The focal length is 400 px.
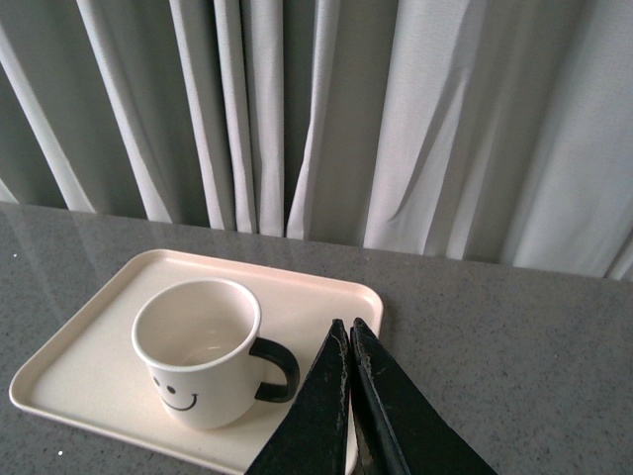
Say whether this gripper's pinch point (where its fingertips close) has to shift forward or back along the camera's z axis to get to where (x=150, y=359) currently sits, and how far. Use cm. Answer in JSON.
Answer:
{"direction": "forward", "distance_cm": 16.2}

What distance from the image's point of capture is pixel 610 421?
322mm

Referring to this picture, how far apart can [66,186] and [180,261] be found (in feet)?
0.779

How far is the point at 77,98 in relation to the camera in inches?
20.05

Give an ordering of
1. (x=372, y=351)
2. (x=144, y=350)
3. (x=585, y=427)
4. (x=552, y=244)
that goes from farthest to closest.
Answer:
(x=552, y=244)
(x=585, y=427)
(x=144, y=350)
(x=372, y=351)

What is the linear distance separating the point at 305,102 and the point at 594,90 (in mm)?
275

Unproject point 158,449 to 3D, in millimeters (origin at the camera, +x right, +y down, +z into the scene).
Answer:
(-119, 156, 294)

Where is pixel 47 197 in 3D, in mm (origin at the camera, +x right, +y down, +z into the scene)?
(-436, -73, 633)

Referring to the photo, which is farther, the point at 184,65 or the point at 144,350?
the point at 184,65

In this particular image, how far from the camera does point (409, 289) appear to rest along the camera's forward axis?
457mm

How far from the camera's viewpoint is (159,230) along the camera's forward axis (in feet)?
1.843

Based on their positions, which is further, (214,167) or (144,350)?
(214,167)

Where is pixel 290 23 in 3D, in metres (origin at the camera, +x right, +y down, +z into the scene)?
(-0.026, -0.216, 0.386)

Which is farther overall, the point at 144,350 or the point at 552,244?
the point at 552,244

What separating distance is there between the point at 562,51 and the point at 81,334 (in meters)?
0.540

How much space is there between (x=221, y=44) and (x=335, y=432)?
0.417 m

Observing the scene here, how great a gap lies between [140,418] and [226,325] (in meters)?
0.101

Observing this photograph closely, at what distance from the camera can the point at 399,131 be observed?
401 millimetres

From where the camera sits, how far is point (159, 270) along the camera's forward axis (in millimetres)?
484

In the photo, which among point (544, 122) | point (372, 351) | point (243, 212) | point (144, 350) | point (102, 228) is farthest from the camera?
point (102, 228)

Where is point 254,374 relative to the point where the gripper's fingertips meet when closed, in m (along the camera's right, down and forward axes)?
(-0.056, 0.081, 0.206)

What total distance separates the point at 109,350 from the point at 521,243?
0.475 metres

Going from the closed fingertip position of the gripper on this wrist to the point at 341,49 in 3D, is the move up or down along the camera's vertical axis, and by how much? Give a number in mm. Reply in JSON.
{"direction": "up", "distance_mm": 212}

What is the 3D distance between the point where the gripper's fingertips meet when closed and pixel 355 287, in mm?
346

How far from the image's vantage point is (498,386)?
349 millimetres

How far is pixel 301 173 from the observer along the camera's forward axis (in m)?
0.473

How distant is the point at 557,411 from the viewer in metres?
0.329
